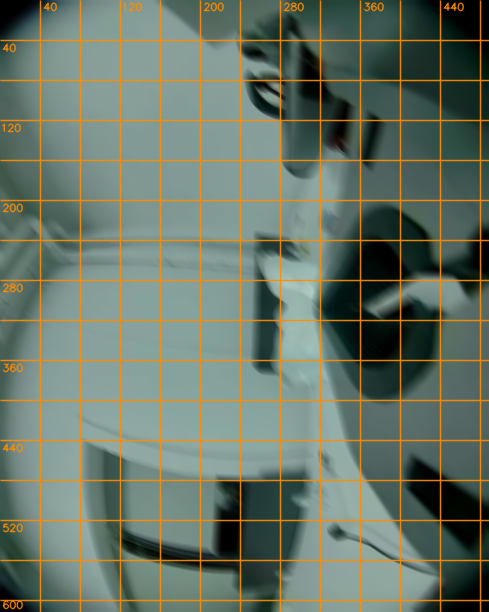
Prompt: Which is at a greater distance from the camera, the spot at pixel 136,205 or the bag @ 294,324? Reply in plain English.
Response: The spot at pixel 136,205 is deeper.

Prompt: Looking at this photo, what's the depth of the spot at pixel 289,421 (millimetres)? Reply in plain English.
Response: 615 mm, roughly.

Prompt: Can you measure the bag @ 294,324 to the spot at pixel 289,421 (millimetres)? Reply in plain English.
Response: I get 718 mm.

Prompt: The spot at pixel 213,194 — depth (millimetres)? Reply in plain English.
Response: It's roughly 935 mm from the lens.

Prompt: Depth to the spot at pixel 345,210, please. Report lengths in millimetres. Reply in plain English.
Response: It's about 61 mm away.

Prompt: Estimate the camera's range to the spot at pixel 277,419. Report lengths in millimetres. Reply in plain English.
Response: 617 mm or so.

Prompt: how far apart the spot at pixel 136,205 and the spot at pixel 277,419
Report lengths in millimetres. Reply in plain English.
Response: Estimated: 1633 mm.

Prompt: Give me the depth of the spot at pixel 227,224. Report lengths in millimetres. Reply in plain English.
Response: The spot at pixel 227,224 sits about 1132 mm away.

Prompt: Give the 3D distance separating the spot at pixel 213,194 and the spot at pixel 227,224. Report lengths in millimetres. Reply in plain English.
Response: Estimated: 250 mm.

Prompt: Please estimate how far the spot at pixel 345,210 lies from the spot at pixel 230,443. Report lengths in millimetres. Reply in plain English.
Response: Roughly 801 mm.

